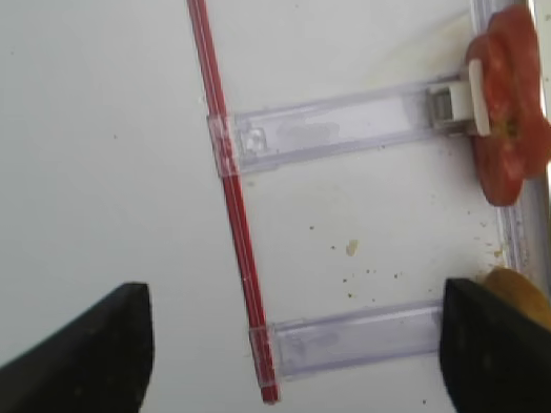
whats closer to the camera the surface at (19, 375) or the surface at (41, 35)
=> surface at (19, 375)
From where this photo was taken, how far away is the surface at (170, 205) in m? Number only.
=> 0.330
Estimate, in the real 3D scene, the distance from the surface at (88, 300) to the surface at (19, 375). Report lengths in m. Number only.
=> 0.278
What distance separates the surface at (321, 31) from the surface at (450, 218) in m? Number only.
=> 0.140
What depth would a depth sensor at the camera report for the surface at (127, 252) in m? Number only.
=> 0.336
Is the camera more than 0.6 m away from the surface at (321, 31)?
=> No.
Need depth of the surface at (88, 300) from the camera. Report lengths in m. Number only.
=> 0.343
